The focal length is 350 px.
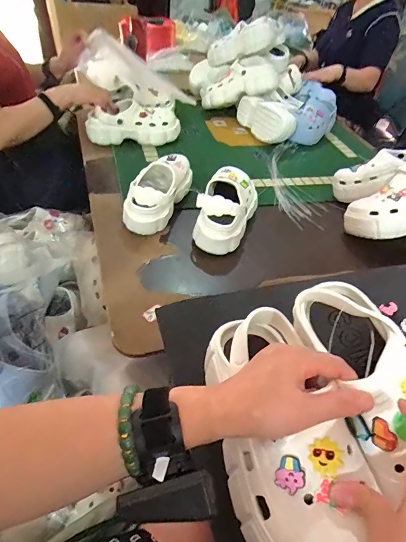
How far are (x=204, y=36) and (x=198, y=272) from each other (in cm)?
187.3

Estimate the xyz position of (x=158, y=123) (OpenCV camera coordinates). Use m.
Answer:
(-0.130, -0.434, 1.039)

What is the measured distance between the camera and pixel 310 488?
0.276 m

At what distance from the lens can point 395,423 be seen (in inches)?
11.65

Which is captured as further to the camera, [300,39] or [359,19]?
[300,39]

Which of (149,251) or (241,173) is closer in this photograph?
(149,251)

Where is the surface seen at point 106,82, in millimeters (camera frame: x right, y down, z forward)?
(-322, -628, 1173)

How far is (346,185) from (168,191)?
0.480 metres

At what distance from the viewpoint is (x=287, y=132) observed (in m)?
1.090

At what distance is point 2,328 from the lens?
1.564 ft

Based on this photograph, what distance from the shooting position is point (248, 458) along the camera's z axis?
1.004ft

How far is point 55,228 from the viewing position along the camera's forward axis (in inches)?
38.11

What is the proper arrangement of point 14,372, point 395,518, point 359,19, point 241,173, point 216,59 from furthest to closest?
point 359,19, point 216,59, point 241,173, point 14,372, point 395,518

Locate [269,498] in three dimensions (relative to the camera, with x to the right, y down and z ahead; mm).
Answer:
(53, 182, 283)

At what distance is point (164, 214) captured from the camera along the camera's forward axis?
29.29 inches

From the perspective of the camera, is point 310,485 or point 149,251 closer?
point 310,485

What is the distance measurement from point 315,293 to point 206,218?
0.386 m

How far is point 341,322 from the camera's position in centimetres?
39.0

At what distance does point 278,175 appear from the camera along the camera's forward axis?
1.000m

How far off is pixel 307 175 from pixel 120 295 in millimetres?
693

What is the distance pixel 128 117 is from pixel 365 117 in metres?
1.234

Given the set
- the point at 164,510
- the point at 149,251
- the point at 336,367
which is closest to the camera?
the point at 164,510

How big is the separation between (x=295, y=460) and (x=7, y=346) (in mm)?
392
